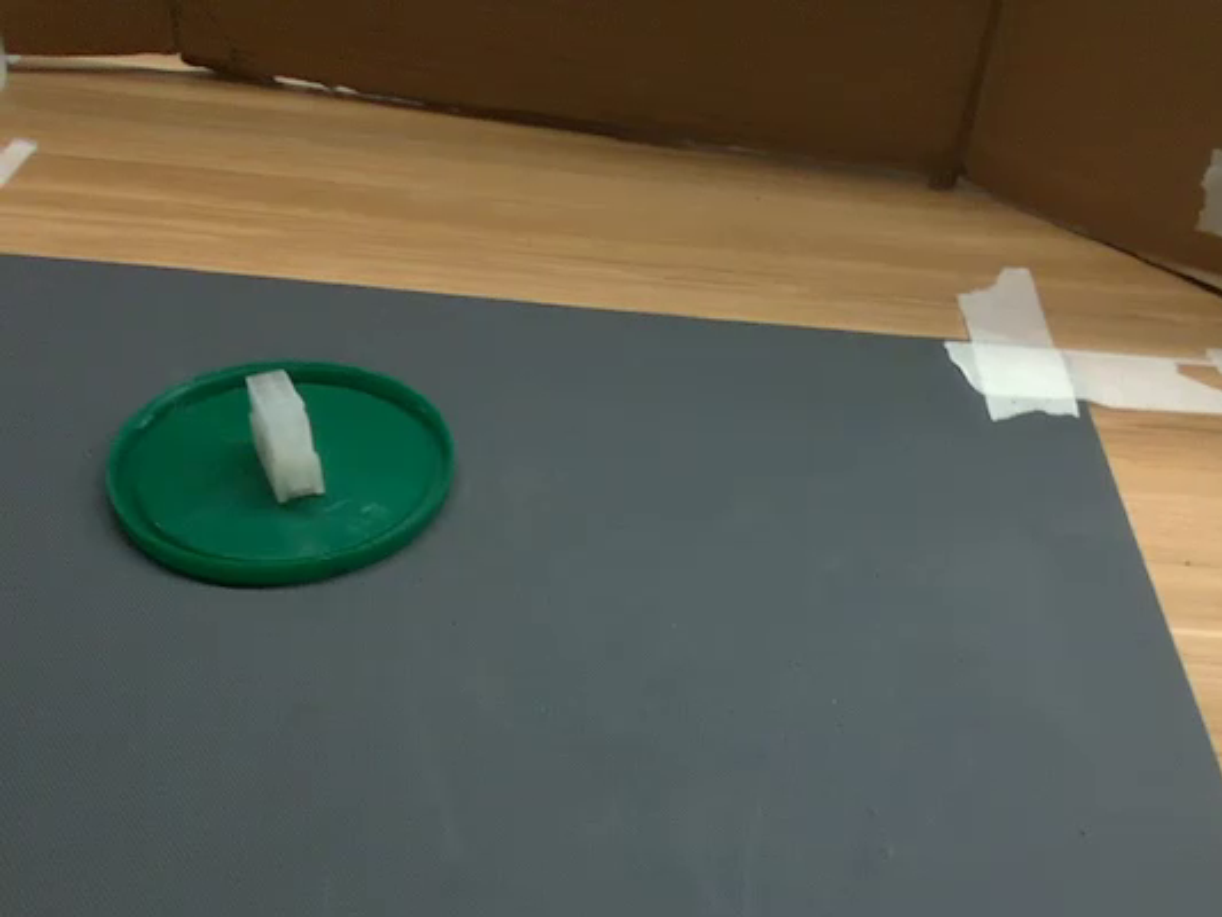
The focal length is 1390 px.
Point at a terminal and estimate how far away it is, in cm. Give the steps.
Position in the image: (280, 436)
Endpoints: (266, 371), (299, 497)
Size in pixels = sqrt((299 - 266)**2 + (497 - 371)**2) = 130 px
Actual size ~ 3.5 cm
Depth = focal length * actual size / size in pixels = 1390 * 3.5 / 130 = 37.4 cm
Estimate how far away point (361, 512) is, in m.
0.368
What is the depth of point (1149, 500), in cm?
42.3
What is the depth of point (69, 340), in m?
0.416
